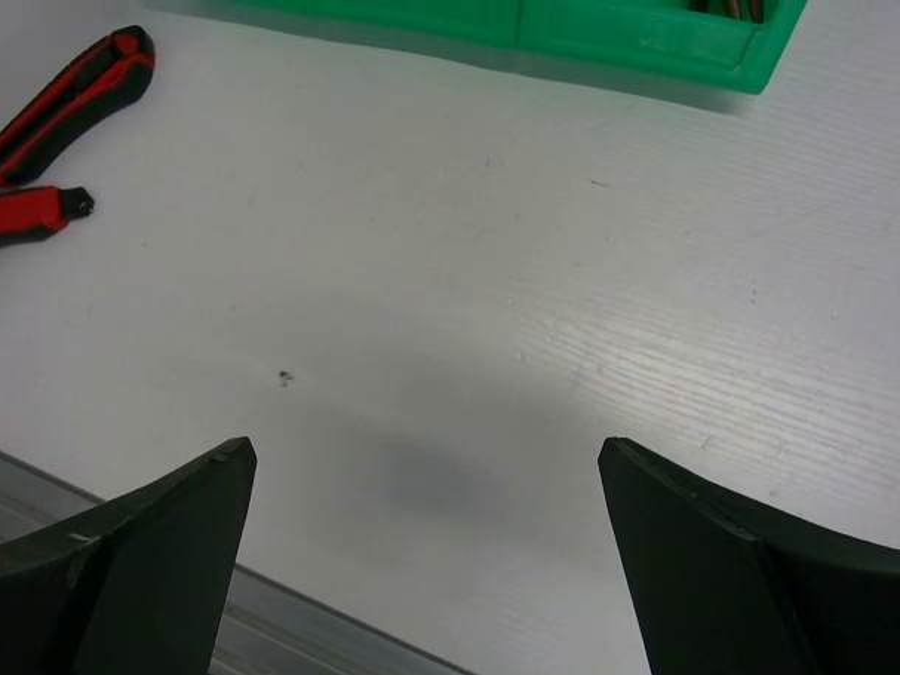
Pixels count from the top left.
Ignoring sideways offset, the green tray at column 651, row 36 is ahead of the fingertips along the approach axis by 210 mm.
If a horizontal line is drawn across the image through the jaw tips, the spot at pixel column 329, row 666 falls below it.
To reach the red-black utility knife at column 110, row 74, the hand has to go left.
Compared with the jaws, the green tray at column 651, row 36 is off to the right.
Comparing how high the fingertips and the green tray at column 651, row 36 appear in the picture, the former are lower.
